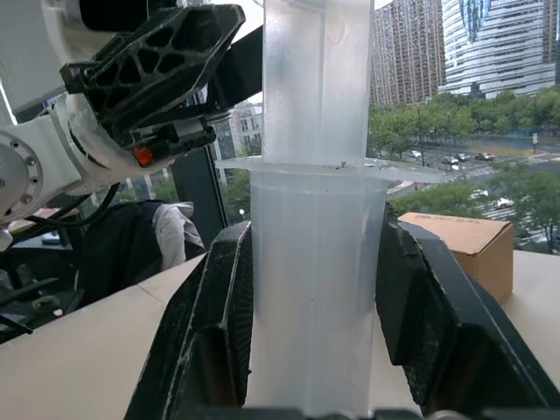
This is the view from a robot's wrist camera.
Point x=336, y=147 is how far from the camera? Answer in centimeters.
7.7 cm.
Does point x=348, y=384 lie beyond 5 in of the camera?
No.
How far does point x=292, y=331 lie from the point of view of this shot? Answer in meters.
0.086 m.
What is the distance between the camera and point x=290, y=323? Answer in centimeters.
8.6 cm.
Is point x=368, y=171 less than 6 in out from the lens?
Yes.
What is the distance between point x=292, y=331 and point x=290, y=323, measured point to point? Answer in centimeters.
0.2 cm.
